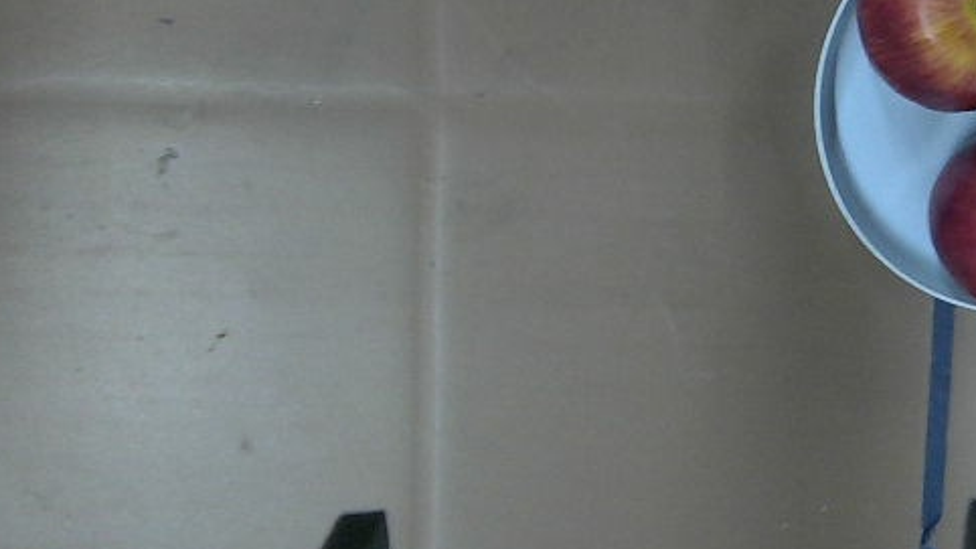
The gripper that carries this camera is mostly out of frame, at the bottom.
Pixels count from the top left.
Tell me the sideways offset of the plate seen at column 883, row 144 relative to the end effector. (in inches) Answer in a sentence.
For the fingers to line up with the plate seen at column 883, row 144, the hand should shift 4.3 in right.
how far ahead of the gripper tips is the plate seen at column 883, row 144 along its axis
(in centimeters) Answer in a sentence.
To be level with the plate seen at column 883, row 144, the gripper must still advance 26.2 cm.
